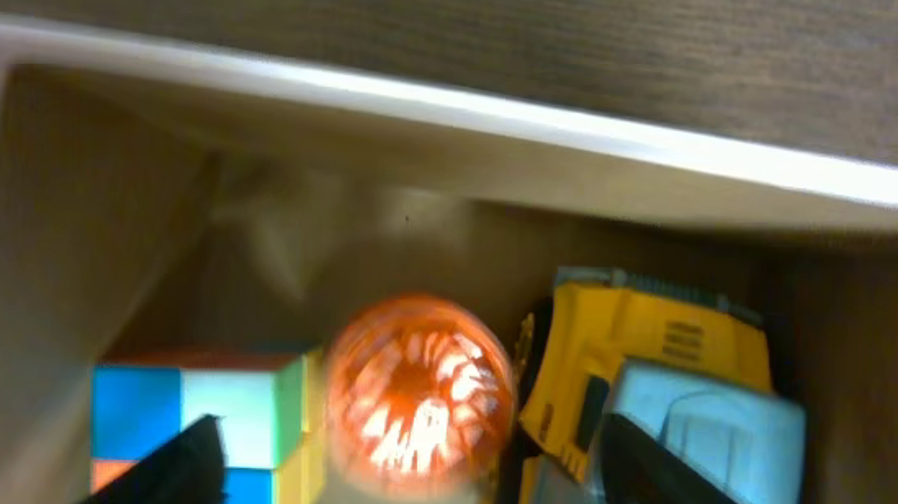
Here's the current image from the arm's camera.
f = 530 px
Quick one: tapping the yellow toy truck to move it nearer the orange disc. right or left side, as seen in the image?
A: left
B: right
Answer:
B
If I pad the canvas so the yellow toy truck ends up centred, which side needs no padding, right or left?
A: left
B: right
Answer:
A
